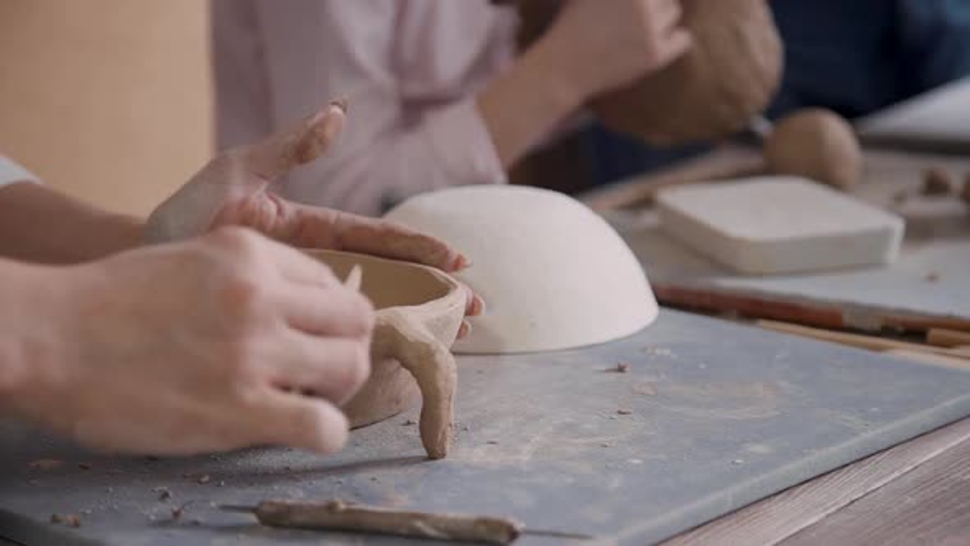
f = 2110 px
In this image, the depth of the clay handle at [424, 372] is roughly 89 centimetres.
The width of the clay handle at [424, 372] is 2 centimetres.
